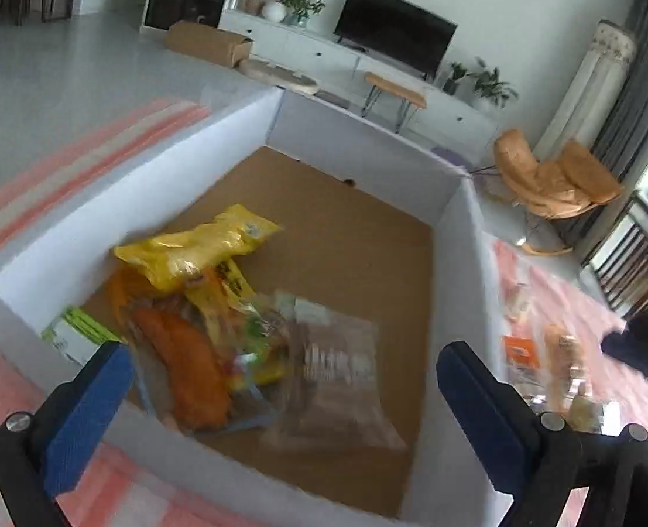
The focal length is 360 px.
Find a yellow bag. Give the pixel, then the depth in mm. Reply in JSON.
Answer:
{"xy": [196, 245], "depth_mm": 252}

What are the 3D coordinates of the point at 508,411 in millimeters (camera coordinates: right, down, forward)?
(44, 35, 72)

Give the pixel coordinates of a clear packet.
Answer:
(337,376)

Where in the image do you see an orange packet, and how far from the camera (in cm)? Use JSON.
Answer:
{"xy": [191, 376], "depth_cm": 20.7}

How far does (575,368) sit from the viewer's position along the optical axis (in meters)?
0.370

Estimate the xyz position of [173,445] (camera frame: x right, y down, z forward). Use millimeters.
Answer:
(-56, 72, 117)

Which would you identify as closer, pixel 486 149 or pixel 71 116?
pixel 71 116

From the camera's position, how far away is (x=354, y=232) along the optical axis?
0.401 m

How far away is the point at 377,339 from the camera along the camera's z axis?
0.997 feet

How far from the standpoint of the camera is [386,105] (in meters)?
2.301

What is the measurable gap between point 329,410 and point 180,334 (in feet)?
0.361

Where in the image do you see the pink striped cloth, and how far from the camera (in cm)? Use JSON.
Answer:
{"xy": [3, 400], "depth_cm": 14.2}

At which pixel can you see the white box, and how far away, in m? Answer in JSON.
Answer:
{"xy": [91, 212], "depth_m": 0.197}

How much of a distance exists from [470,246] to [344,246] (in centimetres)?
13.2

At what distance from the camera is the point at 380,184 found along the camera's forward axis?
461 mm

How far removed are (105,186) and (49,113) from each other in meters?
1.643

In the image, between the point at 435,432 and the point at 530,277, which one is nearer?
the point at 435,432

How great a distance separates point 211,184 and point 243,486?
0.312 metres

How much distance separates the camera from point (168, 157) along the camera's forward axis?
0.260 meters

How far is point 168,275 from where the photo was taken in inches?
8.83

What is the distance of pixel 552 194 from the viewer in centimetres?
153.5

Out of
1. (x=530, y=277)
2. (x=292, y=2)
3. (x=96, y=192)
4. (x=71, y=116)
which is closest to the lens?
(x=96, y=192)
